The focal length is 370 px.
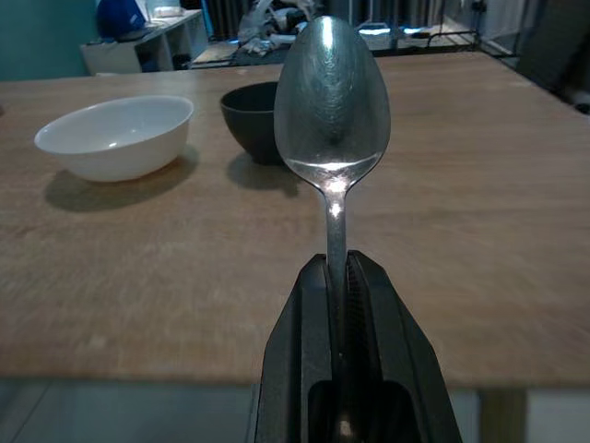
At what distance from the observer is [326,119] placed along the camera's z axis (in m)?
0.124

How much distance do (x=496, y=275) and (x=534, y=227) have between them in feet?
0.231

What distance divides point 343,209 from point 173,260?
203mm

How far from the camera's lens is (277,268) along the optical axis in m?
0.272

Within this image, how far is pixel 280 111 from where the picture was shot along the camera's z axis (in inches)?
5.27

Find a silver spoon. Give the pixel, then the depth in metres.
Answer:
(332, 102), 0.123 metres

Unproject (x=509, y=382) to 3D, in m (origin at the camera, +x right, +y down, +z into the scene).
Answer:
(0.111, 0.085, 0.191)

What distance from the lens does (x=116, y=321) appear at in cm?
24.3

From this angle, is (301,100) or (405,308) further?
(301,100)

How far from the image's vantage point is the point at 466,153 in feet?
1.300

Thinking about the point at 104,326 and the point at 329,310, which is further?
the point at 104,326

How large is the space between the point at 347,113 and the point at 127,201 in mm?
302

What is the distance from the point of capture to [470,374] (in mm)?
194

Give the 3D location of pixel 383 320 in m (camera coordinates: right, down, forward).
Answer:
(0.018, 0.021, 0.075)

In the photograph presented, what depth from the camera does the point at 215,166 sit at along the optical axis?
0.413m

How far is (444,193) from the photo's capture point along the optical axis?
0.335m

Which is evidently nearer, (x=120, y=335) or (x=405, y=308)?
(x=405, y=308)
